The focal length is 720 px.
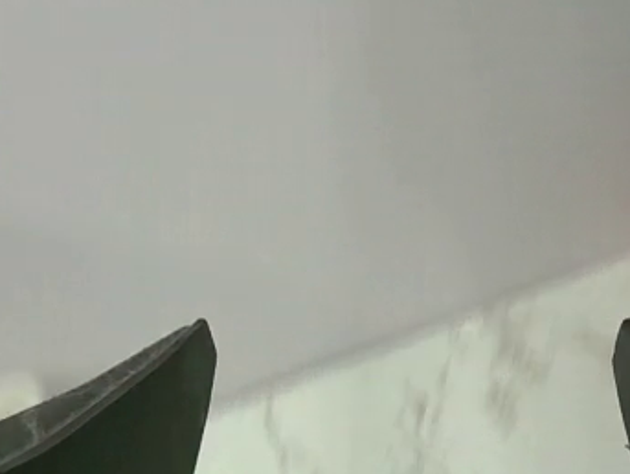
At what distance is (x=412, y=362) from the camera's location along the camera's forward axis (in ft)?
2.300

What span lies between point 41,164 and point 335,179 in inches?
8.97

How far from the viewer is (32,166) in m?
0.595

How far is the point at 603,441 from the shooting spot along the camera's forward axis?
1.761 ft

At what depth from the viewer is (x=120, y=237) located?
0.645 m

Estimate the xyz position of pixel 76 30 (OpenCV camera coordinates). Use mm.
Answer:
(-160, -140, 514)

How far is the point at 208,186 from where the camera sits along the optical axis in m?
0.602

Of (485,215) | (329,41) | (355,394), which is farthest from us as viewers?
(355,394)

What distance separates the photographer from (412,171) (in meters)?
0.585

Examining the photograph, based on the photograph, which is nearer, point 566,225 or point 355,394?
point 566,225

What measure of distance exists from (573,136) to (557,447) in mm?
251

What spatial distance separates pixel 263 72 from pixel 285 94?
0.023 meters

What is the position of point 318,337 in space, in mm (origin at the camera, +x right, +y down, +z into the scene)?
(5, 100, 728)

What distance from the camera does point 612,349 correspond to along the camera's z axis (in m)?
0.590

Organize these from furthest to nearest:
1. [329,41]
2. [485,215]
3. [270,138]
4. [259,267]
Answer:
[259,267], [485,215], [270,138], [329,41]

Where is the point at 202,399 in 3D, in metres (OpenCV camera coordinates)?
(-0.022, 0.033, 0.149)

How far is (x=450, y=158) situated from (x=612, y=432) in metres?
0.255

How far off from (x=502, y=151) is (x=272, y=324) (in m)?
0.288

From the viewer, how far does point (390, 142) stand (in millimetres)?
566

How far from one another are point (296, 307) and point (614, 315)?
0.296m

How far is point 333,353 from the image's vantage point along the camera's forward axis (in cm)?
74.5

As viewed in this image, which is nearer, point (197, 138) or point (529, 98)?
point (529, 98)

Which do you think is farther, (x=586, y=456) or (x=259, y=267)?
(x=259, y=267)
